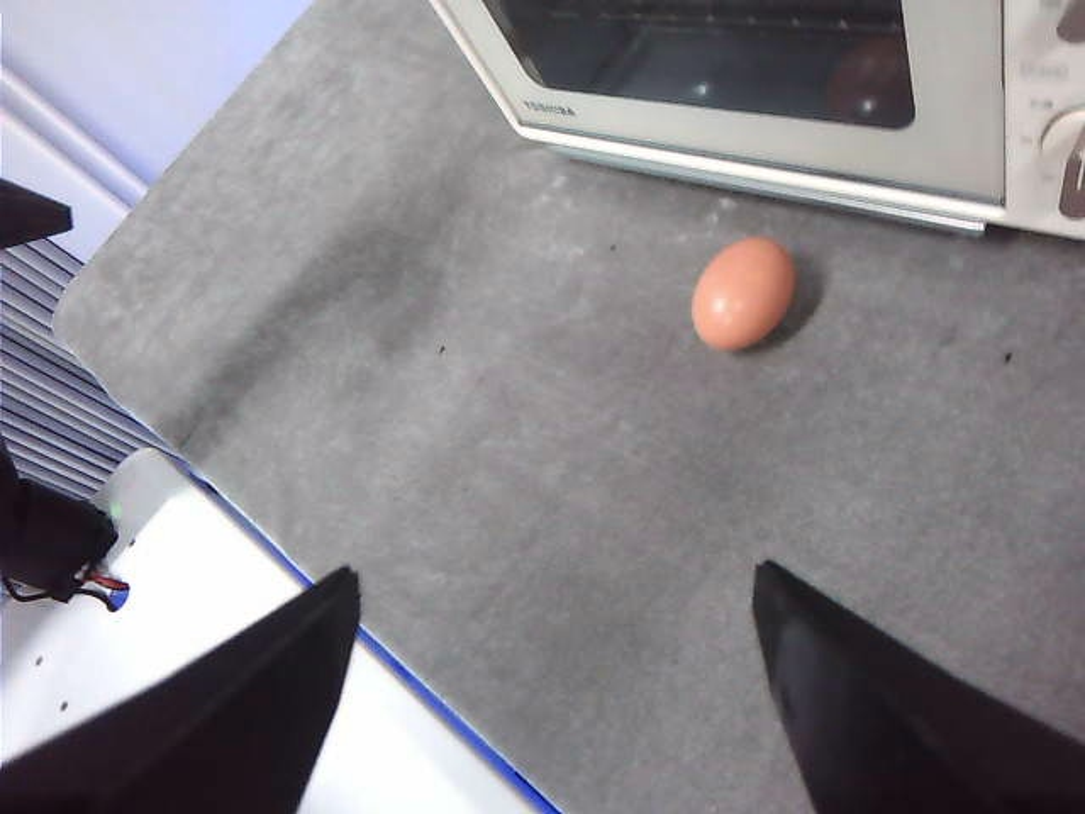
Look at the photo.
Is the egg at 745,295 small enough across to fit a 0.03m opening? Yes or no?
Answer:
No
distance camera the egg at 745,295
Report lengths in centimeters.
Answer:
Roughly 35.0cm
